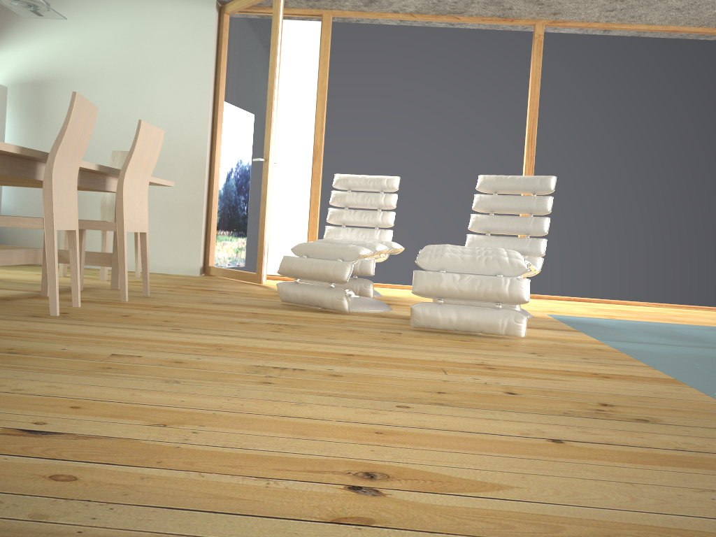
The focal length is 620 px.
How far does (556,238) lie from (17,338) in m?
4.44

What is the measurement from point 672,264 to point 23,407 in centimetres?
534

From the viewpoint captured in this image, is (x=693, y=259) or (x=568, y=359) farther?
(x=693, y=259)

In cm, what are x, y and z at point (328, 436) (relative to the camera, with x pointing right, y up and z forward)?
(-7, -42, 139)

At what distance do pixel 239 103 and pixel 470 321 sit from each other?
127 inches

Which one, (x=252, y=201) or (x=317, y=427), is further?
(x=252, y=201)

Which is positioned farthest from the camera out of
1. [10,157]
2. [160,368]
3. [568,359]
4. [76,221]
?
[76,221]

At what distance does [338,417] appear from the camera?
1539 millimetres

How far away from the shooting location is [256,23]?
515 centimetres

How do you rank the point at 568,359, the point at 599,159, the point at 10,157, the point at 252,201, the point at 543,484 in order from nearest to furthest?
the point at 543,484 < the point at 568,359 < the point at 10,157 < the point at 252,201 < the point at 599,159

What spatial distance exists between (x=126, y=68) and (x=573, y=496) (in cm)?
543

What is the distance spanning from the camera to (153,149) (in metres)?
3.69

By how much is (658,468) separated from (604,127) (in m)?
4.66

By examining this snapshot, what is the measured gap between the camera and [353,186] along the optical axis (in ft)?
17.1

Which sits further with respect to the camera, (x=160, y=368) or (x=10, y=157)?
(x=10, y=157)

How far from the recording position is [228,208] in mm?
5381

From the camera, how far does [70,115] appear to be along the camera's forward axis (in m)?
2.79

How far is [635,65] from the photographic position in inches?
214

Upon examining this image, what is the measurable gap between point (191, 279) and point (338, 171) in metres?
1.60

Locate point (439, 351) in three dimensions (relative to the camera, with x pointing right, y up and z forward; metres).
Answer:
(0.34, -0.42, 2.56)

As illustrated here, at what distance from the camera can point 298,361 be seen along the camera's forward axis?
2168 millimetres

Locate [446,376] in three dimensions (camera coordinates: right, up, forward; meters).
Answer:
(0.30, -0.43, 2.09)

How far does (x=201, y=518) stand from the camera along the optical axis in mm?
962
